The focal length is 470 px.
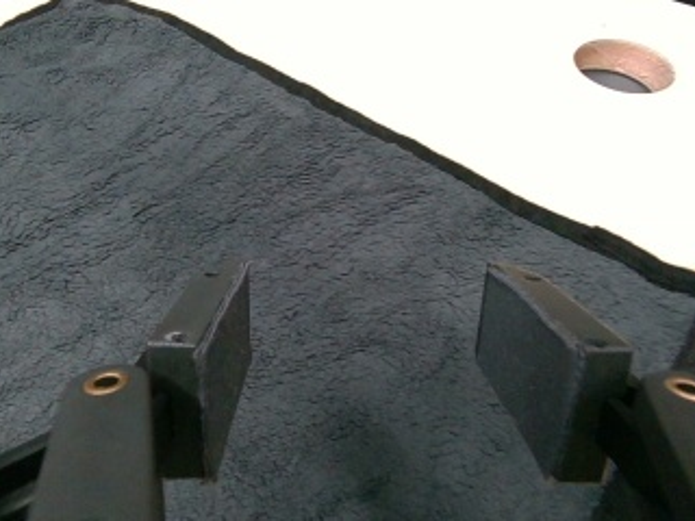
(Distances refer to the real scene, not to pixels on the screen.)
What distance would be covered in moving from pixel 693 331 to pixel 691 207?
6.2cm

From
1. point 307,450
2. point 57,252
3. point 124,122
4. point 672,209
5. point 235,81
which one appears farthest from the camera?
point 235,81

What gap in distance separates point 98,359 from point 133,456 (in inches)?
4.51

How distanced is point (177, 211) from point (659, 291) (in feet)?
0.598

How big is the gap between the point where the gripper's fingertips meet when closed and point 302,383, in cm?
5.1

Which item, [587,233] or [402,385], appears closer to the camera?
[402,385]

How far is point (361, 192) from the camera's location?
0.198 meters

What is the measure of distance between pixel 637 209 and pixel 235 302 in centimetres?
17.7

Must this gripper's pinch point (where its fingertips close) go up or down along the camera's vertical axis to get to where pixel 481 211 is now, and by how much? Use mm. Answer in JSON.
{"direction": "up", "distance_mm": 26}

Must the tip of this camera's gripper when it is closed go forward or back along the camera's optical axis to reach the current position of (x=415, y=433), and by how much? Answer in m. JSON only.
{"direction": "forward", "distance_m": 0.029}

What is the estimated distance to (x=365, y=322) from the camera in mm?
162

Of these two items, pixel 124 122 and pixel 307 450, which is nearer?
pixel 307 450

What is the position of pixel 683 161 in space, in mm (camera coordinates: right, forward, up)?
(146, 214, 43)

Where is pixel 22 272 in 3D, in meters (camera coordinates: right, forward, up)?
(-0.122, 0.169, -0.005)

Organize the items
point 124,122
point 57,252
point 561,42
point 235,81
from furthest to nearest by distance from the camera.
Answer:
point 561,42 → point 235,81 → point 124,122 → point 57,252

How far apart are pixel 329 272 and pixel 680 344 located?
119 millimetres

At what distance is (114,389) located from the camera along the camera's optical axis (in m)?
0.063

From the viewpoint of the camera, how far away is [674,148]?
21.9cm

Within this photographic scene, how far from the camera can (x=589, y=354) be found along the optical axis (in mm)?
70

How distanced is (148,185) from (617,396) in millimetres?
184

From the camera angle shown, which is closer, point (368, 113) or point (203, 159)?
point (203, 159)

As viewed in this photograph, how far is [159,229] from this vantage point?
0.597 feet

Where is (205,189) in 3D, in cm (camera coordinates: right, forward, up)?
(-6.0, 19.5, 3.0)

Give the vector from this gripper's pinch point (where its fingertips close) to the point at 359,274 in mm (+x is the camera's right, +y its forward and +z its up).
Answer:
(2, 60, 1)

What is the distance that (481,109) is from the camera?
0.232 m

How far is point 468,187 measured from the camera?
7.87 inches

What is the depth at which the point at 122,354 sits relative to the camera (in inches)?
5.95
